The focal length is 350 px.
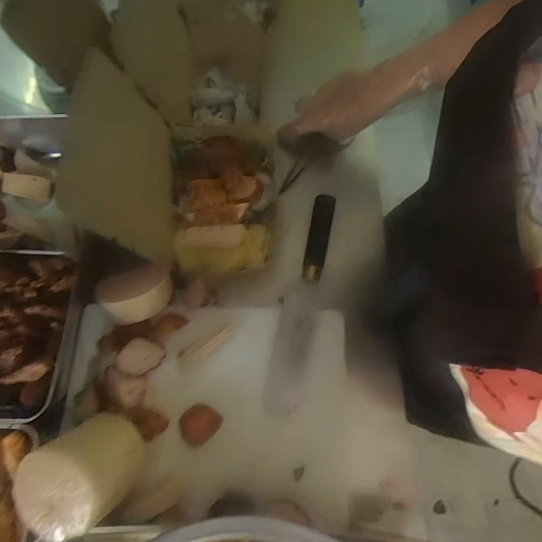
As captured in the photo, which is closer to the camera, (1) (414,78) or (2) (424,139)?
(1) (414,78)

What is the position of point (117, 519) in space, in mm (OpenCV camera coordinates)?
(-165, 266, 378)

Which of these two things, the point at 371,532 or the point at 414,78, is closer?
the point at 371,532

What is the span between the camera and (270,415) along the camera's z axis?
0.429m

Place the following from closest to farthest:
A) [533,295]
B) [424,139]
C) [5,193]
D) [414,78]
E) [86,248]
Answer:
[533,295], [414,78], [86,248], [5,193], [424,139]

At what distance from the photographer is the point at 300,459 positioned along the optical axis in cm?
41.1

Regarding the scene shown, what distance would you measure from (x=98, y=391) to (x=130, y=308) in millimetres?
103

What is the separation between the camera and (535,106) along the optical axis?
0.568 ft

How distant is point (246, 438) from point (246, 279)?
0.645ft

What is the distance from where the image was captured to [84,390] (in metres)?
0.436

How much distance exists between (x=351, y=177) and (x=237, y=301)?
306 millimetres

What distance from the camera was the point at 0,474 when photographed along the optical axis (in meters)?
0.415

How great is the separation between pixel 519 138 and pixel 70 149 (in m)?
0.619

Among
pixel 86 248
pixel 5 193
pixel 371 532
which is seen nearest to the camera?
pixel 371 532

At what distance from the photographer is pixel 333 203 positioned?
0.480 m

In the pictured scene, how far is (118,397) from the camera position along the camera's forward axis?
16.28 inches

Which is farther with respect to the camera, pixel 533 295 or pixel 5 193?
pixel 5 193

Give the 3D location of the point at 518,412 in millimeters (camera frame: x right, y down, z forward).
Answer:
(121, 69, 173)

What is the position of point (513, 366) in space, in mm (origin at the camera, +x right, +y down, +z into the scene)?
(114, 45, 165)

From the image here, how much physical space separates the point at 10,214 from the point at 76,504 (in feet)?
1.320

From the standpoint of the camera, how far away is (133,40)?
0.543 meters

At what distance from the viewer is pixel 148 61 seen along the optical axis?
583mm

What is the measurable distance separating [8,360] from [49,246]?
171 millimetres
